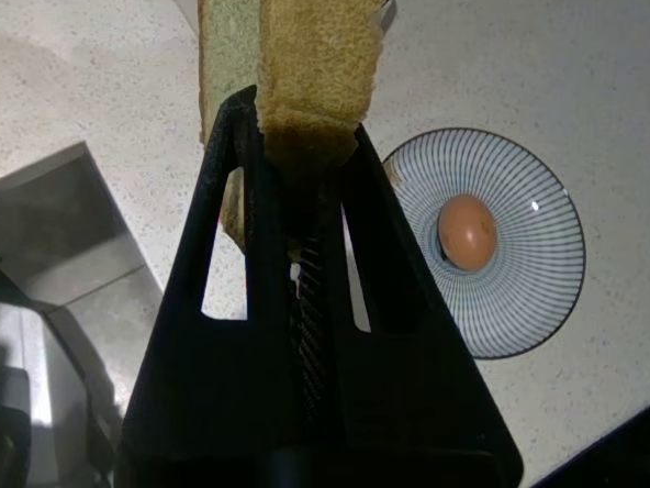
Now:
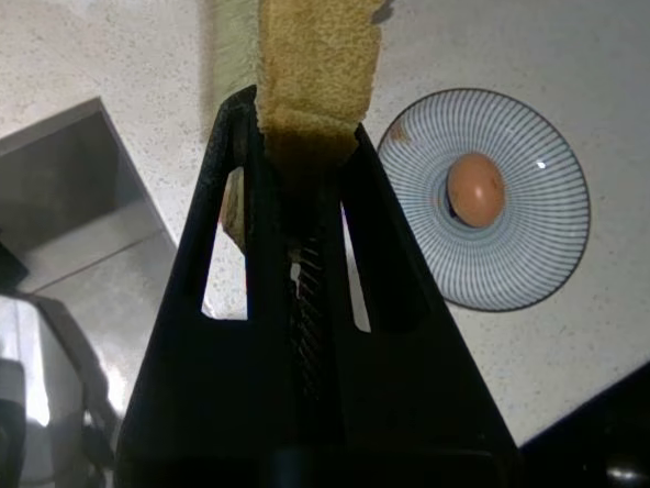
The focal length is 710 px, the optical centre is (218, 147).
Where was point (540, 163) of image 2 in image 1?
[533, 203]
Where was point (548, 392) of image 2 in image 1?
[545, 440]
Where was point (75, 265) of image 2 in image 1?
[75, 292]
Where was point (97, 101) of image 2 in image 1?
[82, 145]
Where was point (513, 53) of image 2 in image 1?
[505, 88]
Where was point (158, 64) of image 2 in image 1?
[144, 106]
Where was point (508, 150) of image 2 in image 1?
[501, 190]
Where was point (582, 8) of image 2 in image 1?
[575, 41]
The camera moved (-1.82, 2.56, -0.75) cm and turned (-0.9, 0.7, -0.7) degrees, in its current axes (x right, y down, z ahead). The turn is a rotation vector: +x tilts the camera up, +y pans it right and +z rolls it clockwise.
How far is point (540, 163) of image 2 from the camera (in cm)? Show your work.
In image 1: (533, 203)
Lens distortion: small
Without the rotation = (533, 203) rotated by (0.9, -0.7, 0.7) degrees = (522, 195)
Shift in y = 195 - 163 = 32 px
Pixels from centre = 195 - 147 = 48 px
Depth = (focal length * move down - pixels from centre * move ahead) / shift = (710 * 2.56 - 48 * (-0.75)) / 32 = (1817.6 - (-36)) / 32 = 1853.6 / 32 = 57.9 cm
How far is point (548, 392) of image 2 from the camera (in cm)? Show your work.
In image 1: (545, 440)
Lens distortion: small
Without the rotation = (545, 440) rotated by (0.9, -0.7, 0.7) degrees = (529, 429)
Shift in y = 429 - 392 = 37 px
Pixels from centre = 429 - 147 = 282 px
Depth = (focal length * move down - pixels from centre * move ahead) / shift = (710 * 2.56 - 282 * (-0.75)) / 37 = (1817.6 - (-211.5)) / 37 = 2029.1 / 37 = 54.8 cm
